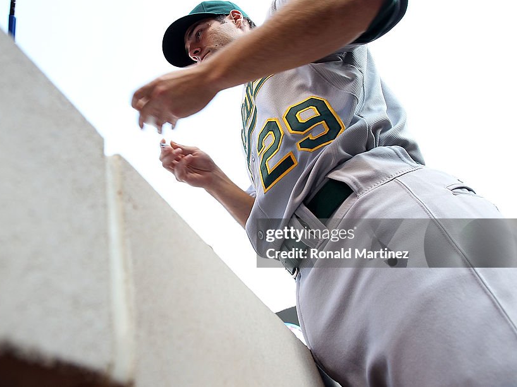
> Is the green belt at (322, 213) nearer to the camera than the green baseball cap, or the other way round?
the green belt
